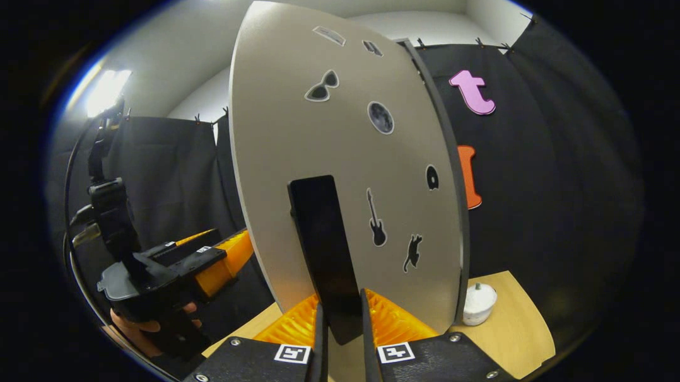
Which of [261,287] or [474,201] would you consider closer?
[474,201]

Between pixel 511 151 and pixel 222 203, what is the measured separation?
1229mm

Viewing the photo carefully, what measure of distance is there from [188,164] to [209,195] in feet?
0.756

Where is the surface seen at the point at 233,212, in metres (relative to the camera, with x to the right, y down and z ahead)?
(-0.503, 0.107, 0.861)

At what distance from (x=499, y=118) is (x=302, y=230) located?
783mm

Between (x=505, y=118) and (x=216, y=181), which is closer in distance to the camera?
(x=505, y=118)

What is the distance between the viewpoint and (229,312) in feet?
2.780

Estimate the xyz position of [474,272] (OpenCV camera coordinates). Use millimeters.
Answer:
(502, 336, 580)

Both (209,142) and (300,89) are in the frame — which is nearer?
(300,89)

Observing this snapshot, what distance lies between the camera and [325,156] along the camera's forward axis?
142 mm

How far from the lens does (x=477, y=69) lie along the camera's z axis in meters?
0.510

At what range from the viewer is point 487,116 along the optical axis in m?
0.527

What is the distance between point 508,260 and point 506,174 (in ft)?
1.215

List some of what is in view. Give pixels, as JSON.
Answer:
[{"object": "table", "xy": [524, 341]}]

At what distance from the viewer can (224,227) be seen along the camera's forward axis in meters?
0.855

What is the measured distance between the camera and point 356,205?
0.148 meters

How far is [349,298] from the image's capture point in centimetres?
13.0

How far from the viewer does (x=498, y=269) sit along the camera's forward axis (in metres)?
0.545
